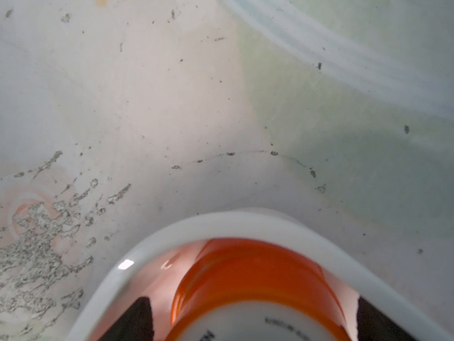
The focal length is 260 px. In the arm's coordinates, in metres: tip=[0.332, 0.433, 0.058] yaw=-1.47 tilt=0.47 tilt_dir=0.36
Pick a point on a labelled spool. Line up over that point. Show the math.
Labelled spool: at (258, 322)
Spot straight below the gripper: (249, 305)
Gap right in the picture ≈ 0.006 m
Gap up in the picture ≈ 0.006 m (as if seen from straight overhead; perspective puts the point's pixel below the landing spot)
Picture right, in the arm's axes = (cos(yaw), sin(yaw)) = (cos(-1.47), sin(-1.47)) = (0.101, -0.995)
Picture up, in the arm's axes = (-sin(yaw), cos(yaw)) = (0.995, 0.101)
Move = gap right * picture right + gap up * picture up = 0.006 * (0.101, -0.995) + 0.006 * (0.995, 0.101) = (0.007, -0.005) m
Target = tip + move = (0.332, 0.433) + (0.007, -0.005) = (0.339, 0.428) m
Length of the move = sqrt(0.007^2 + (-0.005)^2) = 0.009 m
Lined up already (within 0.02 m)? 0.009 < 0.02, so yes
